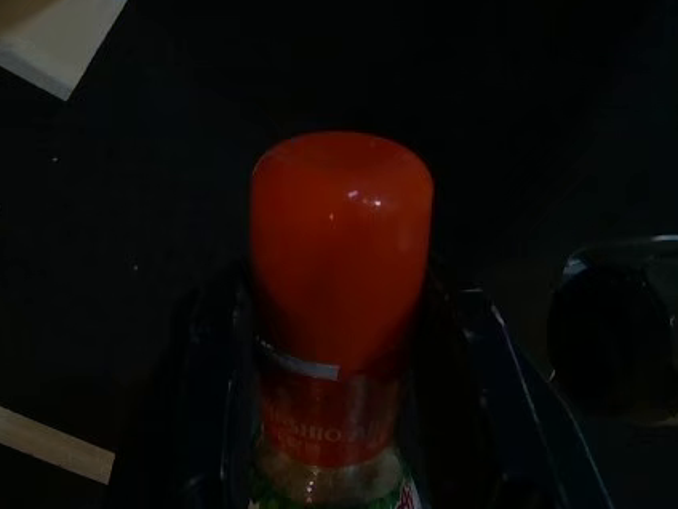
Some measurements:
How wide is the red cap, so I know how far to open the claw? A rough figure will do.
24 millimeters
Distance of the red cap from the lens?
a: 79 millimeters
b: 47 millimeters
a
